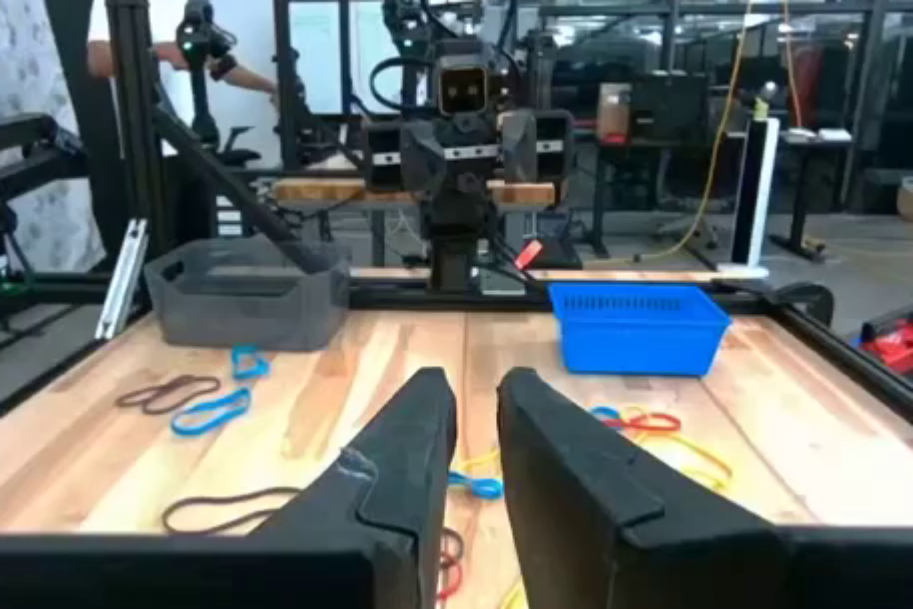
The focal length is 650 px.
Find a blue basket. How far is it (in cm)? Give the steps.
Position in the image: (639, 327)
Opposite edges: (561, 330), (725, 330)
Apparent span = 725 − 561 = 164 px
Physical span ≈ 14.1 cm
Depth = focal length × physical span / apparent span = 650 × 14.1 / 164 = 55.9 cm
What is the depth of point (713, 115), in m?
3.510
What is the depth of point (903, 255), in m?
4.007
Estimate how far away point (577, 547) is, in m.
0.071
